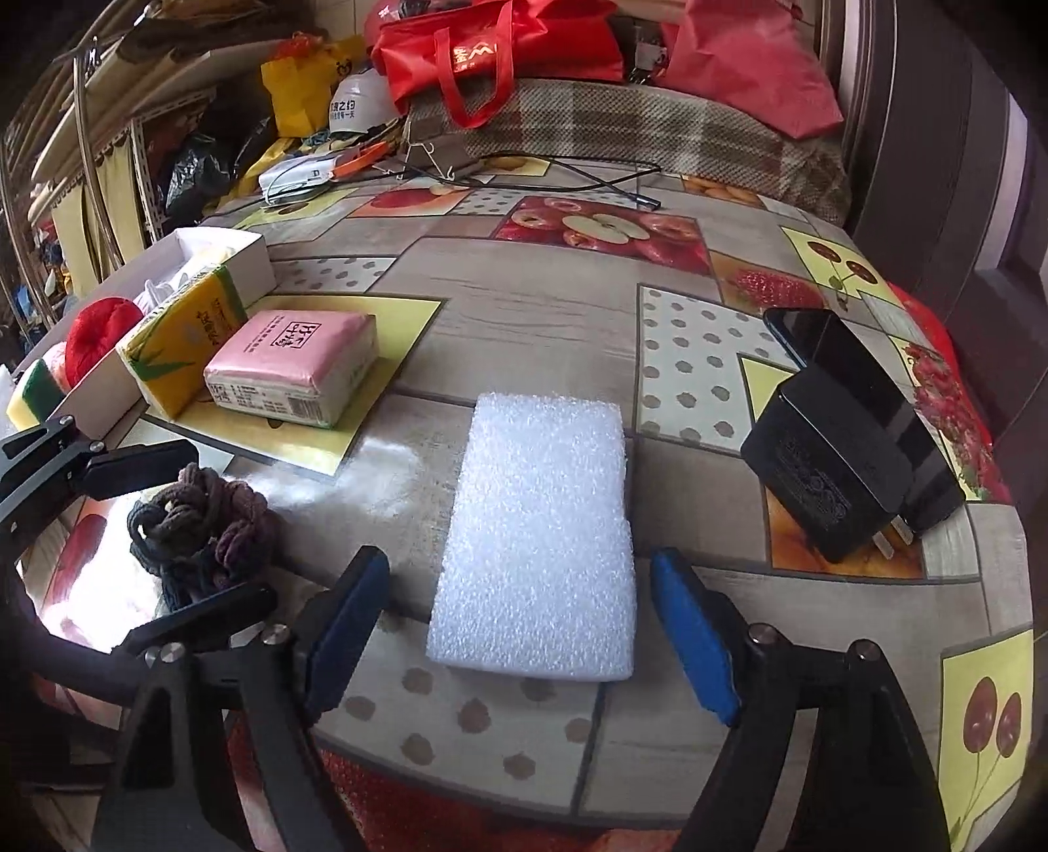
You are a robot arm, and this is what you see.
<question>To pick up the white foam block, how wide is it across?</question>
<answer>48 mm</answer>
<question>Estimate the distance between the camera and the phone.</question>
<answer>187 mm</answer>
<question>Judging from the image, how far is the yellow packet near <213, 320> from the phone near <813, 335>?</question>
<answer>334 mm</answer>
